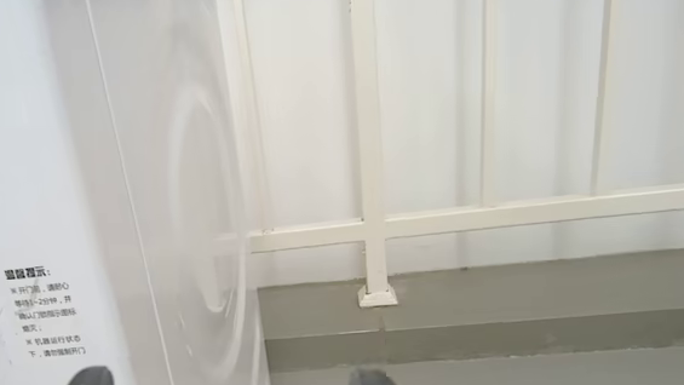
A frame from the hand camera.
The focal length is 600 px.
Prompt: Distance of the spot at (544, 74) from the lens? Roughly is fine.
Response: Depth: 127 centimeters.

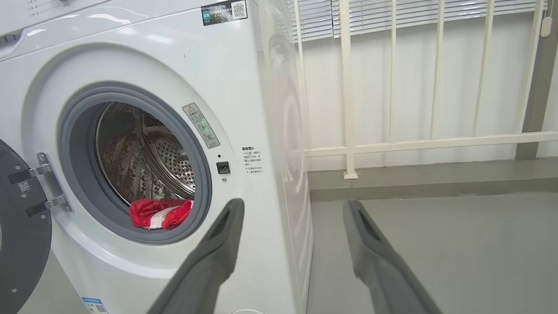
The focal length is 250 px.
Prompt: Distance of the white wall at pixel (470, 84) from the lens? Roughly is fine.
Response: Depth: 120 centimeters.

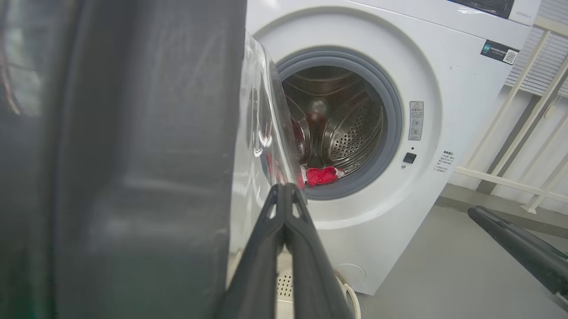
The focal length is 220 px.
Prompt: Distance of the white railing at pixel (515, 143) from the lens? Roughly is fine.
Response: Depth: 128 centimeters.

